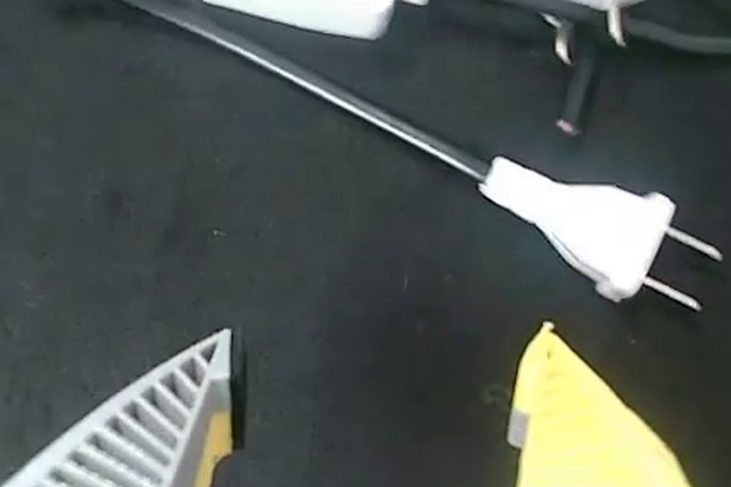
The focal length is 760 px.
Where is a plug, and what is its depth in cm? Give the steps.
Pixel: (608, 232)
Endpoints: (589, 276), (610, 185)
Size in pixels = sqrt((610 - 589)^2 + (276 - 185)^2) = 93 px
Physical size ≈ 2.1 cm
Depth = focal length * physical size / size in pixels = 760 * 2.1 / 93 = 17.2 cm
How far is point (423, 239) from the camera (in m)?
0.181
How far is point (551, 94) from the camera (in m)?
0.185
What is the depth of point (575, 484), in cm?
9.4
